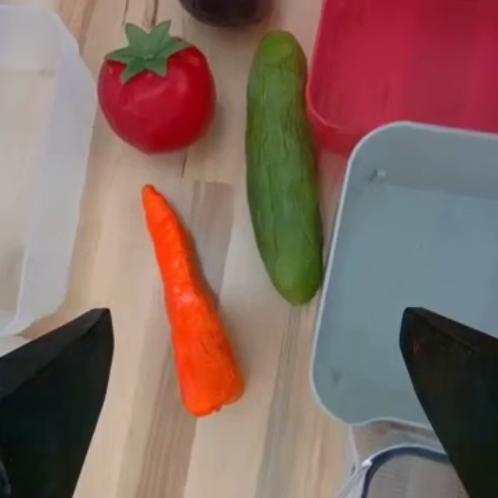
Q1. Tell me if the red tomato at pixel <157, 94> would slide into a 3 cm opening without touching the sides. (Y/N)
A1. N

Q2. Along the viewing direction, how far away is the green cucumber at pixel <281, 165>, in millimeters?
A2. 247 mm or so.

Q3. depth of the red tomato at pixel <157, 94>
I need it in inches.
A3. 9.4 in.

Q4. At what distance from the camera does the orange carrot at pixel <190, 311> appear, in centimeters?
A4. Somewhere near 26.1 cm.

